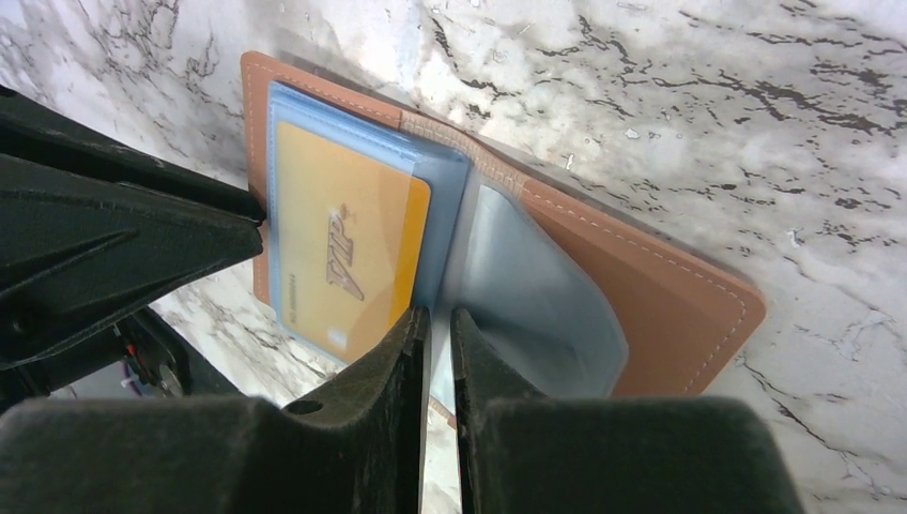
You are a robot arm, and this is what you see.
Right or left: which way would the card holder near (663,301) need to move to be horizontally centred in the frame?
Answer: Left.
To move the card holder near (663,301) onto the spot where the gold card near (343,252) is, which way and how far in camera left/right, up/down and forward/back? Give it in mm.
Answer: Left by 87 millimetres, then up by 12 millimetres, then forward by 48 millimetres.
